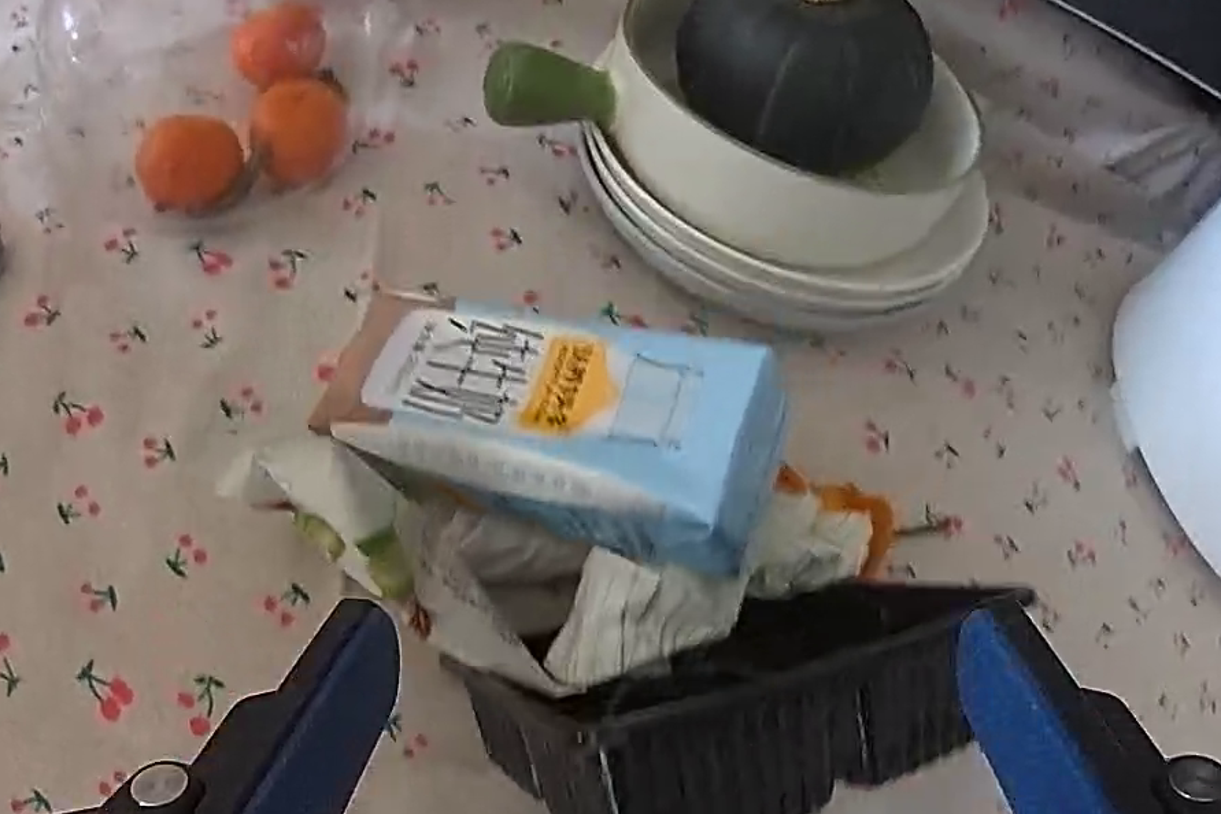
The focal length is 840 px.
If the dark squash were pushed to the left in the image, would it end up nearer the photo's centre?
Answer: yes
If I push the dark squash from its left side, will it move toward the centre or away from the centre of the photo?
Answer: away from the centre
